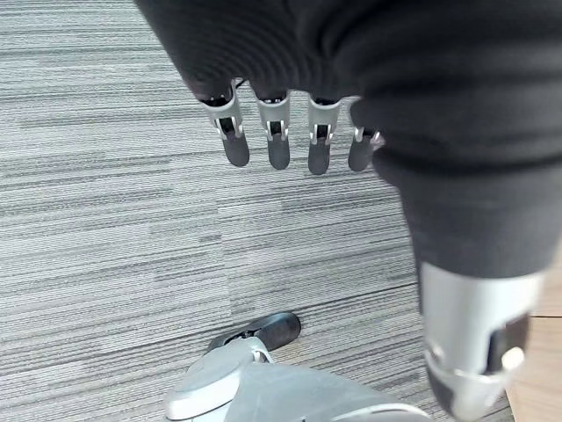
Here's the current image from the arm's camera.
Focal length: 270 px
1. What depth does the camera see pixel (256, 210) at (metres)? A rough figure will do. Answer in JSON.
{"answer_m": 0.62}
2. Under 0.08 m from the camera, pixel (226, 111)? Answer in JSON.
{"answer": false}
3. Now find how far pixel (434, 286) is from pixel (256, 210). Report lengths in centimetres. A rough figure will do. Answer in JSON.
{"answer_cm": 56}
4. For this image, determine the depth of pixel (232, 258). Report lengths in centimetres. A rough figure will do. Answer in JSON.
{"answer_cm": 59}
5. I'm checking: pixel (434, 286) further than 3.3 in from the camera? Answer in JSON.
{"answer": false}
